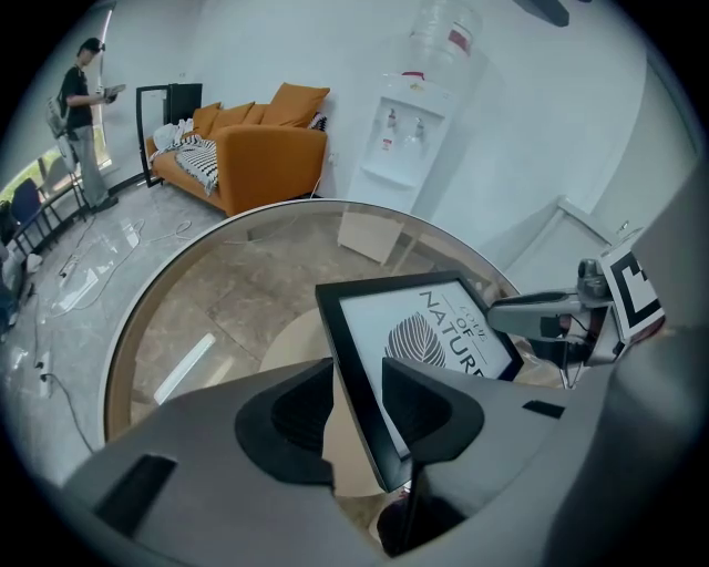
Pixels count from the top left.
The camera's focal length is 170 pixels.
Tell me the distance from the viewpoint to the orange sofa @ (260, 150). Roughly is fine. I'd estimate 56 centimetres.
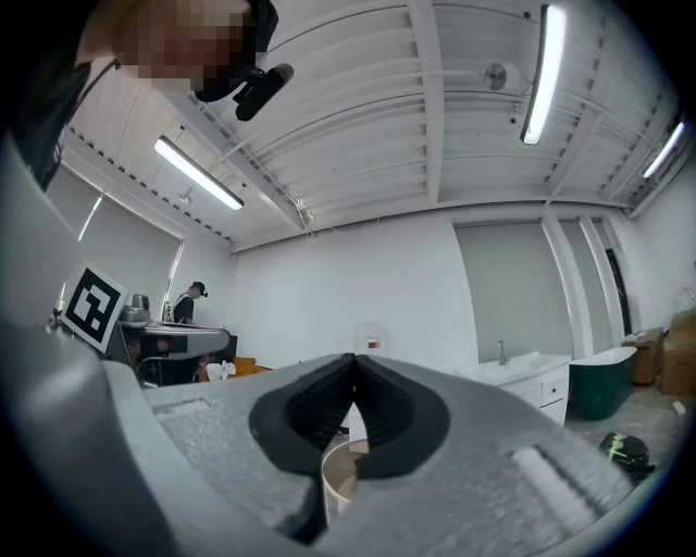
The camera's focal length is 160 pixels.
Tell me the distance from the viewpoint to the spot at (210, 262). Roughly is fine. I'd estimate 274 centimetres.
